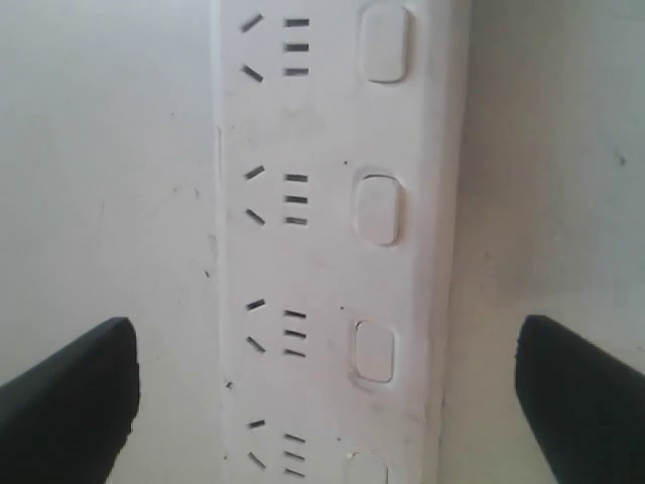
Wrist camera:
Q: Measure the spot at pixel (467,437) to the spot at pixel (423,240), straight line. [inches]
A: Around 2.9 inches.
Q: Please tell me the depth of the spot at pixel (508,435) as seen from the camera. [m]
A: Around 0.151 metres.
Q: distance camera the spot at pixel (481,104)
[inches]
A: Around 5.4 inches.
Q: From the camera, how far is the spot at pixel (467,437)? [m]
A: Around 0.157 metres.
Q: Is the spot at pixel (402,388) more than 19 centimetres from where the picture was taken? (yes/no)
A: No.
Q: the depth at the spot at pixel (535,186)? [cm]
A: Around 13.6 centimetres.
